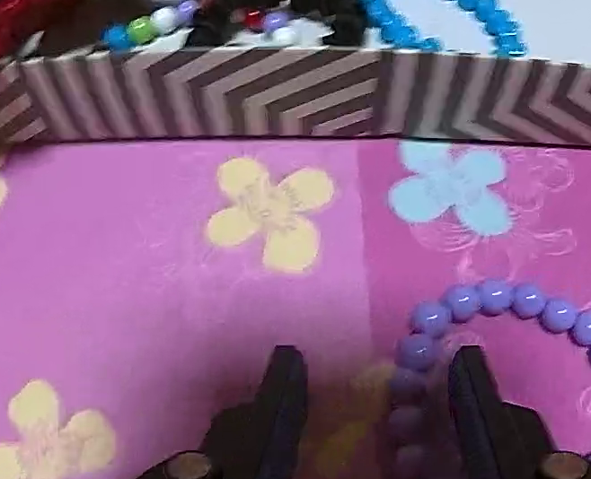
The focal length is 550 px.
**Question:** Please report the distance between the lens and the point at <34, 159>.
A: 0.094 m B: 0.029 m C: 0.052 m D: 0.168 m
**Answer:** D

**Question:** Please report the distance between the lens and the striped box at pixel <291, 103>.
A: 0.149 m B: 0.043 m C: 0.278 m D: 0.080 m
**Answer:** A

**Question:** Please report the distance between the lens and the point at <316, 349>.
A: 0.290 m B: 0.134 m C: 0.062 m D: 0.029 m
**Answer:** B

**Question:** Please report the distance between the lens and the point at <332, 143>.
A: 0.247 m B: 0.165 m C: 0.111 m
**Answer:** B

